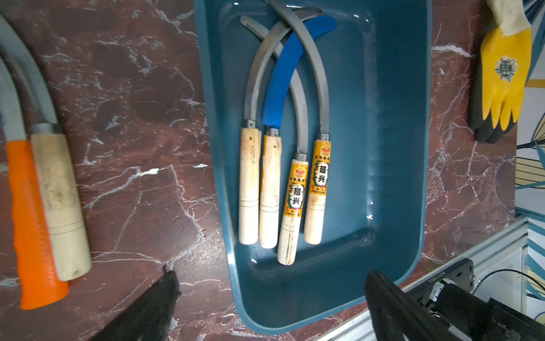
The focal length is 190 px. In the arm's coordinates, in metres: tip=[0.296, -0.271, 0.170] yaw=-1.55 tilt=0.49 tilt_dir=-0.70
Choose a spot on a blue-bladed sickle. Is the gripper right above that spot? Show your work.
Blue-bladed sickle: at (283, 74)
Going straight down, the gripper lands at: (233, 204)
Offset right in the picture ≈ 0.062 m
Offset up in the picture ≈ 0.141 m
Picture right, in the arm's axes = (cos(yaw), sin(yaw)) = (cos(-1.55), sin(-1.55)) = (0.021, -1.000)
Picture up, in the arm's axes = (-sin(yaw), cos(yaw)) = (1.000, 0.021)
Move = offset right · picture right + offset up · picture up = 0.062 · (0.021, -1.000) + 0.141 · (1.000, 0.021) = (0.142, -0.059) m
Goal = tip + move = (0.296, -0.271) + (0.142, -0.059) = (0.438, -0.330) m
Length of the move = √(0.142² + (-0.059)²) = 0.154 m
Lined up (within 0.02 m)? 0.154 ≥ 0.02, so no
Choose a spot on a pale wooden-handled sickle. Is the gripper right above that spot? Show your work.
Pale wooden-handled sickle: at (59, 200)
Going straight down, the gripper lands at: (233, 204)
Offset right in the picture ≈ -0.155 m
Offset up in the picture ≈ 0.017 m
Picture right, in the arm's axes = (cos(yaw), sin(yaw)) = (cos(-1.55), sin(-1.55)) = (0.021, -1.000)
Picture up, in the arm's axes = (-sin(yaw), cos(yaw)) = (1.000, 0.021)
Move = offset right · picture right + offset up · picture up = -0.155 · (0.021, -1.000) + 0.017 · (1.000, 0.021) = (0.014, 0.155) m
Goal = tip + move = (0.296, -0.271) + (0.014, 0.155) = (0.310, -0.116) m
Length of the move = √(0.014² + 0.155²) = 0.156 m
Lined up (within 0.02 m)? 0.156 ≥ 0.02, so no
